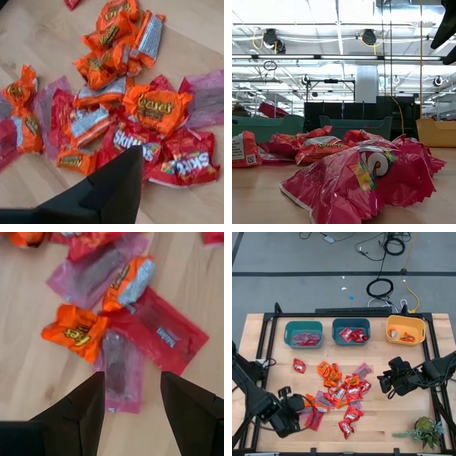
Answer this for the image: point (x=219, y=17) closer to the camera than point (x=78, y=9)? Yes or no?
yes
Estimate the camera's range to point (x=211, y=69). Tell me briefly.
285 mm from the camera.
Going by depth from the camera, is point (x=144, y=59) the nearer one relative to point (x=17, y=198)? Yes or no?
yes
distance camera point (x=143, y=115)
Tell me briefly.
It's about 282 mm away.
